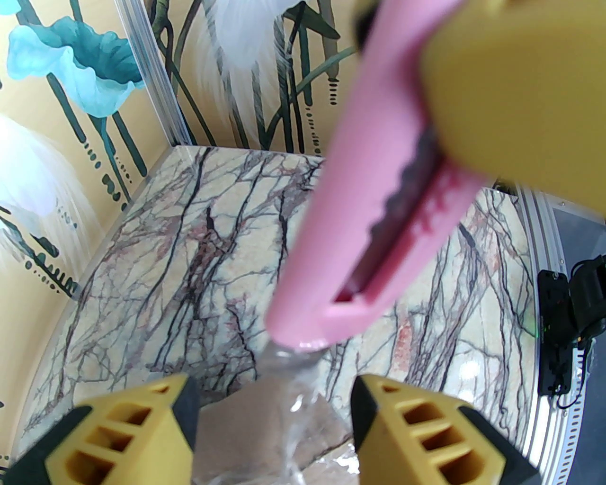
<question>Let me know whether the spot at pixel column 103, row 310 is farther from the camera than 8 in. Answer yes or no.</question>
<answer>yes</answer>
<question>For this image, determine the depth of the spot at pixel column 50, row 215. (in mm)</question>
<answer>That's 405 mm.</answer>
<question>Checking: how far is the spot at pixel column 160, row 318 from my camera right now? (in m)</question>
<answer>0.406 m or so.</answer>
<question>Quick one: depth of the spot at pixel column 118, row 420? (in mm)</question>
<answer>63 mm.</answer>
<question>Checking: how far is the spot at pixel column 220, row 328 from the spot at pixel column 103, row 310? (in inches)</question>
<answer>Around 7.8 in.</answer>
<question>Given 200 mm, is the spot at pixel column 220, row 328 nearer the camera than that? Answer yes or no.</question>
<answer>no</answer>
